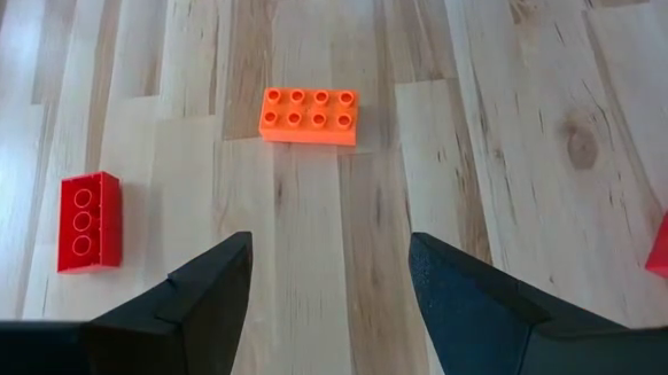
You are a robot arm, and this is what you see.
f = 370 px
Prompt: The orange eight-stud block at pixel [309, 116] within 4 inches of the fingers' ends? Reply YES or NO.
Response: NO

